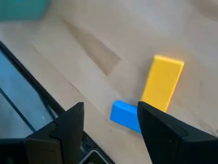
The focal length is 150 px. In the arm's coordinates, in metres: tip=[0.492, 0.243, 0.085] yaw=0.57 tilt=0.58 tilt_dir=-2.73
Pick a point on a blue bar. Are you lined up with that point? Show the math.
Blue bar: at (125, 115)
Spot straight below the gripper: (144, 83)
Error right in the image ≈ -0.015 m
Error up in the image ≈ -0.039 m
Image right, in the arm's axes = (cos(yaw), sin(yaw)) = (cos(0.57), sin(0.57)) = (0.842, 0.540)
Image up, in the arm's axes = (-sin(yaw), cos(yaw)) = (-0.540, 0.842)
Move = error right × image right + error up × image up = -0.015 × (0.842, 0.540) + (-0.039) × (-0.540, 0.842) = (0.008, -0.041) m
Target = tip + move = (0.492, 0.243) + (0.008, -0.041) = (0.500, 0.202) m
Length of the move = √(0.008² + (-0.041)²) = 0.042 m
Lined up (within 0.02 m)? 0.042 ≥ 0.02, so no
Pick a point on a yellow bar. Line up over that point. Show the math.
Yellow bar: at (162, 82)
Spot straight below the gripper: (144, 83)
Error right in the image ≈ 0.021 m
Error up in the image ≈ 0.008 m
Image right, in the arm's axes = (cos(yaw), sin(yaw)) = (cos(0.57), sin(0.57)) = (0.842, 0.540)
Image up, in the arm's axes = (-sin(yaw), cos(yaw)) = (-0.540, 0.842)
Move = error right × image right + error up × image up = 0.021 × (0.842, 0.540) + 0.008 × (-0.540, 0.842) = (0.013, 0.018) m
Target = tip + move = (0.492, 0.243) + (0.013, 0.018) = (0.505, 0.261) m
Length of the move = √(0.013² + 0.018²) = 0.022 m
Lined up to begin with (within 0.02 m)? 0.022 ≥ 0.02, so no
